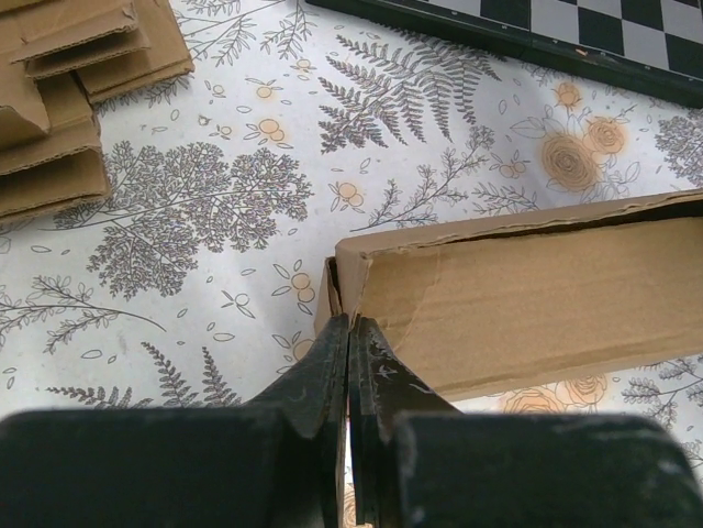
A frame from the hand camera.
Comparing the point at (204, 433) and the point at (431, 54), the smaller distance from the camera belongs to the point at (204, 433).
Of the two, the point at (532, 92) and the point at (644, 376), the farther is the point at (532, 92).
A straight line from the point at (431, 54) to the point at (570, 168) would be 12.1 cm long.
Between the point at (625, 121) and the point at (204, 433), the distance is 38.1 cm.
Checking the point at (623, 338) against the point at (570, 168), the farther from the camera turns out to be the point at (570, 168).
